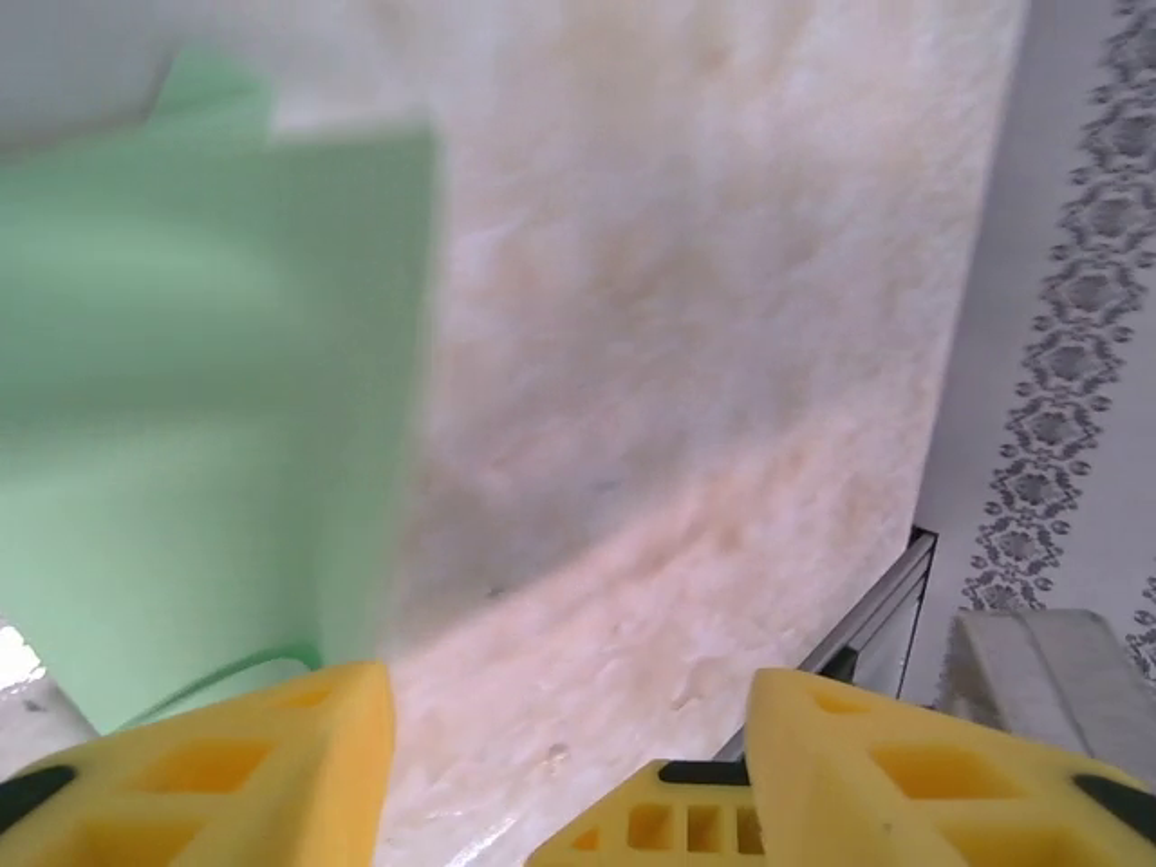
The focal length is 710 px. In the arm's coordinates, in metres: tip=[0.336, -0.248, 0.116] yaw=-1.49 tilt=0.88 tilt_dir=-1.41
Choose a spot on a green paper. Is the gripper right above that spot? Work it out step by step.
Green paper: at (214, 320)
Spot straight below the gripper: (221, 485)
Gap right in the image ≈ 0.005 m
Gap up in the image ≈ 0.036 m
Image right, in the arm's axes = (cos(yaw), sin(yaw)) = (cos(-1.49), sin(-1.49)) = (0.081, -0.997)
Image up, in the arm's axes = (-sin(yaw), cos(yaw)) = (0.997, 0.081)
Move = gap right * image right + gap up * image up = 0.005 * (0.081, -0.997) + 0.036 * (0.997, 0.081) = (0.036, -0.002) m
Target = tip + move = (0.336, -0.248) + (0.036, -0.002) = (0.372, -0.250) m
Length of the move = sqrt(0.036^2 + (-0.002)^2) = 0.036 m
Lined up (within 0.02 m)? 0.036 >= 0.02, so no
